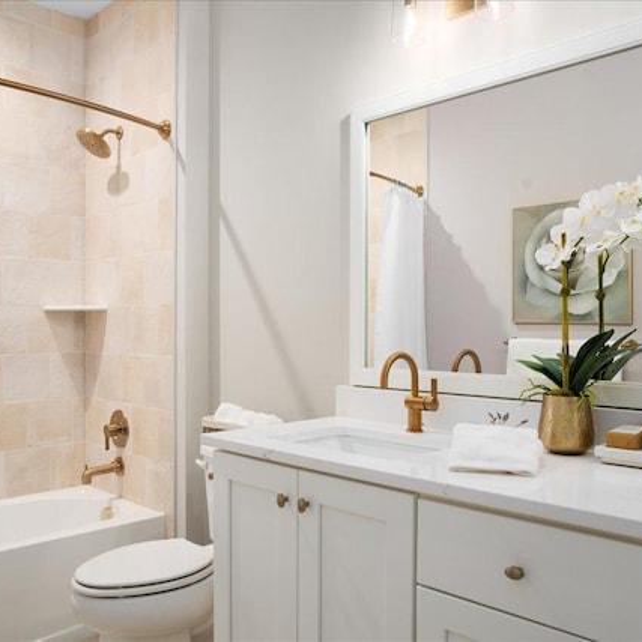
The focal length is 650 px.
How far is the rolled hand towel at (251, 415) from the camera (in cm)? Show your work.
Edge pixels: (216, 409), (282, 422)
Real size ≈ 23.4 cm
Size in the image = √((282 - 216)² + (422 - 409)²) = 67 px
Depth = focal length × real size / size in the image = 650 × 23.4 / 67 = 227.0 cm
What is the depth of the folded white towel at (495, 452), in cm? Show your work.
Edge pixels: (449, 446), (542, 453)
Real size ≈ 18.8 cm
Size in the image = √((542 - 449)² + (453 - 446)²) = 93 px
Depth = focal length × real size / size in the image = 650 × 18.8 / 93 = 131.4 cm
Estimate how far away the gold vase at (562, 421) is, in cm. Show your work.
Edge pixels: (565, 394), (565, 455)
Real size ≈ 13.6 cm
Size in the image = 455 - 394 = 61 px
Depth = focal length × real size / size in the image = 650 × 13.6 / 61 = 144.9 cm
